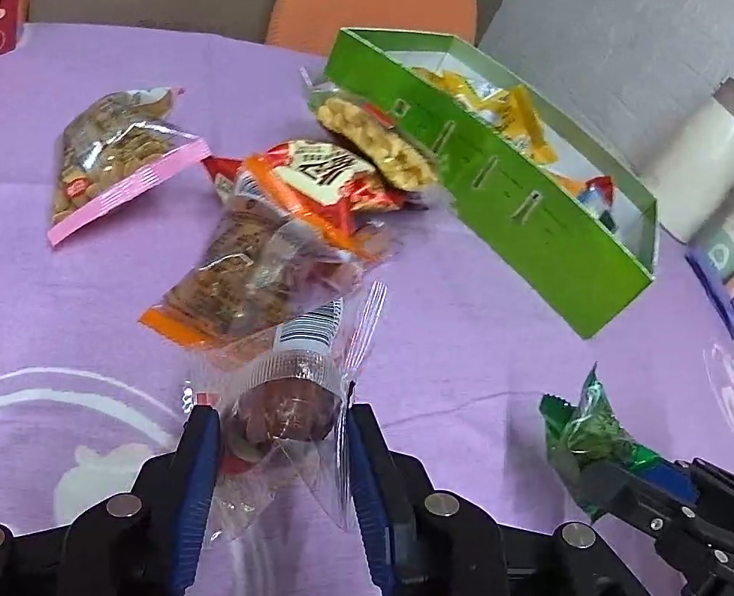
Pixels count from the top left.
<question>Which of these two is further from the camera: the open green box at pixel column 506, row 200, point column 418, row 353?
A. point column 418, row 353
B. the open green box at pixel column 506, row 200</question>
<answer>B. the open green box at pixel column 506, row 200</answer>
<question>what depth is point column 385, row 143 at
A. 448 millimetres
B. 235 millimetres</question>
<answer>B. 235 millimetres</answer>
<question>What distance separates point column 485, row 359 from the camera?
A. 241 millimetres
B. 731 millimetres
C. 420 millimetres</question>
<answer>A. 241 millimetres</answer>
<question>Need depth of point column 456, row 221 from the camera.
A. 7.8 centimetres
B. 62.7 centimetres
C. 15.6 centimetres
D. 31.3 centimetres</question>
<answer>D. 31.3 centimetres</answer>
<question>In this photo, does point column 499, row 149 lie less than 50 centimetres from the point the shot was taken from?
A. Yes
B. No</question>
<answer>A. Yes</answer>
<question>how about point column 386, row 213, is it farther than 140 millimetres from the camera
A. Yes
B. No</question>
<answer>A. Yes</answer>
